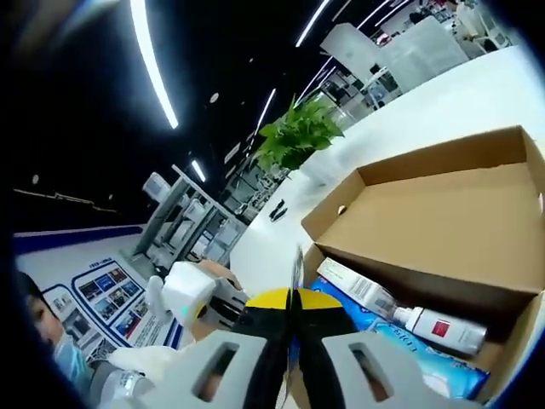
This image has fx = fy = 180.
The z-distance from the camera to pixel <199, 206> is 2.21 m.
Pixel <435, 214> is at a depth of 0.13 m.
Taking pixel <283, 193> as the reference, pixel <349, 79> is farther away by 2.60 m.
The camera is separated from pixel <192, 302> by 0.16 m.
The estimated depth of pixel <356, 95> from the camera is 4.13 m.
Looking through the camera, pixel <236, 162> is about 5.03 m away.
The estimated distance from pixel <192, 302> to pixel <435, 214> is 0.27 m.
